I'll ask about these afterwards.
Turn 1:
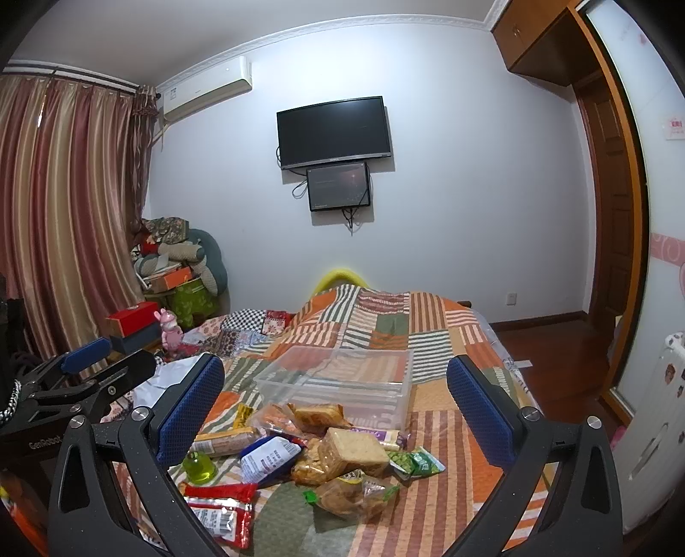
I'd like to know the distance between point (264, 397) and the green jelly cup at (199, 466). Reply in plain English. About 0.6 feet, straight-line.
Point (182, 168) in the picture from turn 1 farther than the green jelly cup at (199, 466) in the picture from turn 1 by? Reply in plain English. Roughly 5.0 feet farther from the camera.
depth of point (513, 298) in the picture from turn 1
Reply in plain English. 5.4 feet from the camera.
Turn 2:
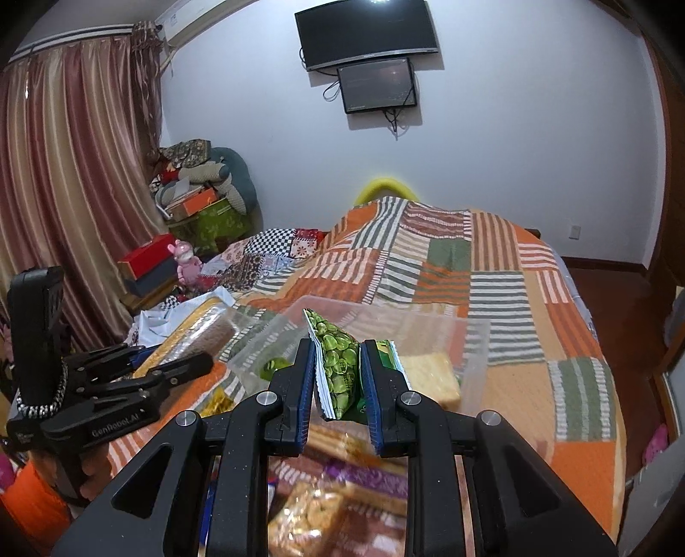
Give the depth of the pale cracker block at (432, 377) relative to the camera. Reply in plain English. Depth: 0.6 feet.
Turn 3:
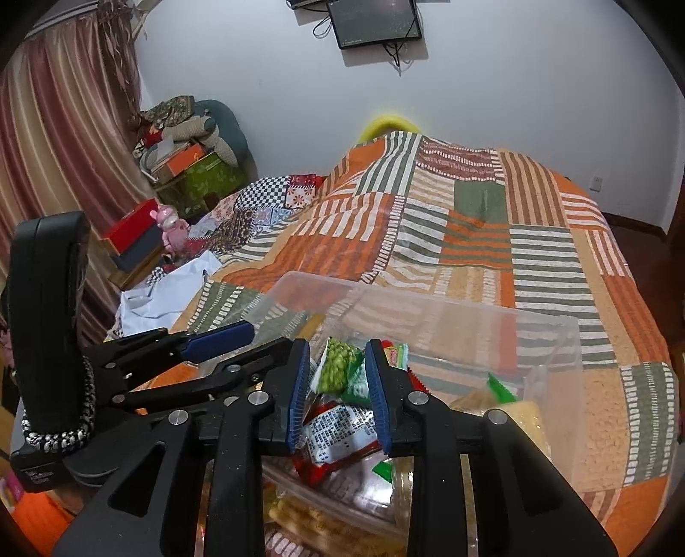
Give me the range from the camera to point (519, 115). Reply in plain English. 2.8 feet or so.
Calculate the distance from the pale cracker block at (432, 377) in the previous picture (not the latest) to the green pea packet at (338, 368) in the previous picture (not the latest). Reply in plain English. Roughly 0.4 feet in a straight line.
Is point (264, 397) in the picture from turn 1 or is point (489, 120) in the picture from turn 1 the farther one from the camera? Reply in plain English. It would be point (489, 120) in the picture from turn 1.
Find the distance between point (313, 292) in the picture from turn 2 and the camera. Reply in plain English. Point (313, 292) in the picture from turn 2 sits about 1.8 feet away.
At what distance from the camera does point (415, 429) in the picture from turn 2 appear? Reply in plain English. Looks like 0.2 feet.
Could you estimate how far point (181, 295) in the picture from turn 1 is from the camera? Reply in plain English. Its depth is about 5.0 feet.
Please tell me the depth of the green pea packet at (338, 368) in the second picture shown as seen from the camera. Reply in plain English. Approximately 0.4 feet.
